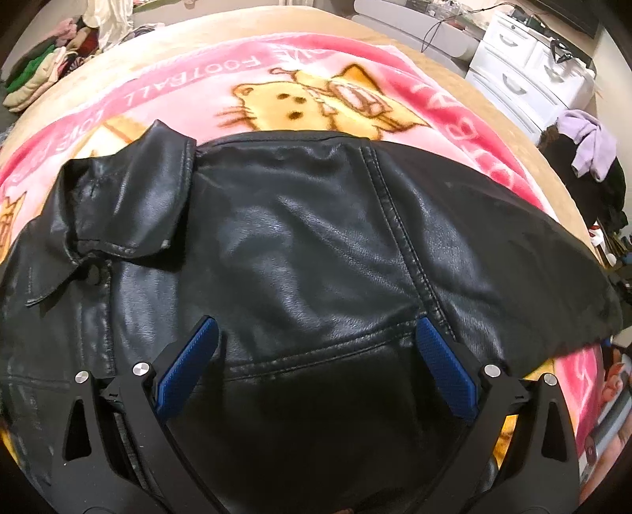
Distance of the surface at column 312, row 357 from the lens?
A. 20.6 cm B. 11.8 cm
B. 11.8 cm
What is the depth value of the surface at column 273, row 379?
A. 11.3 cm B. 22.7 cm C. 5.7 cm D. 2.8 cm
A. 11.3 cm
How much distance lies between the surface at column 258, row 76 and the surface at column 312, row 357, point to point?
A. 34.0 cm B. 16.6 cm
A. 34.0 cm
distance from camera to the surface at column 505, row 182?
A. 20.7 cm B. 43.5 cm
A. 20.7 cm
At what distance from the camera does the surface at column 258, row 76 appear?
A. 26.7 cm B. 18.3 cm
A. 26.7 cm
